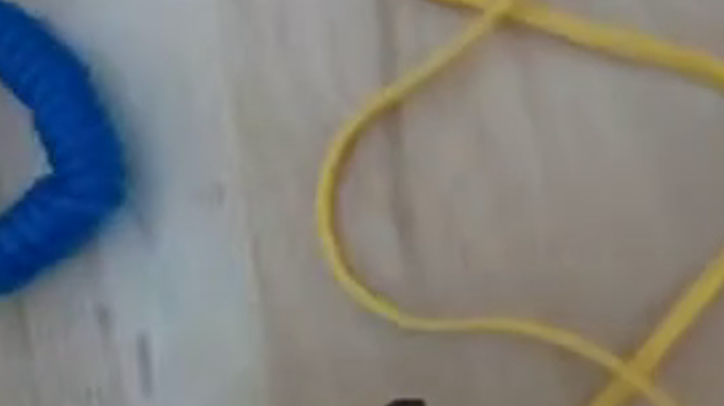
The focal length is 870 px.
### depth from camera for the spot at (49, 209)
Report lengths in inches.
6 in

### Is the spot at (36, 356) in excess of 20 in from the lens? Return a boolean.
false

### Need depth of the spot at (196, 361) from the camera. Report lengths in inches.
6 in

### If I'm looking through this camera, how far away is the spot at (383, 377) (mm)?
149 mm

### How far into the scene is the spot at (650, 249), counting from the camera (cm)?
14 cm

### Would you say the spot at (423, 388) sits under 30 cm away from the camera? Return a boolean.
true

